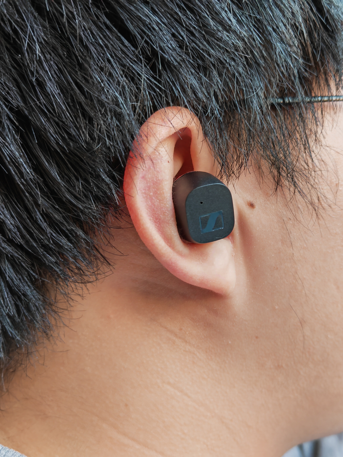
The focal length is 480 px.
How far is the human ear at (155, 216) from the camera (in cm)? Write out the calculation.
Endpoints: (177, 106), (216, 293)
Actual span: about 6.3 cm
Span in pixels = sqrt((216 - 177)^2 + (293 - 106)^2) = 191 px
Distance = focal length * actual span / span in pixels = 480 * 6.3 / 191 = 15.8 cm
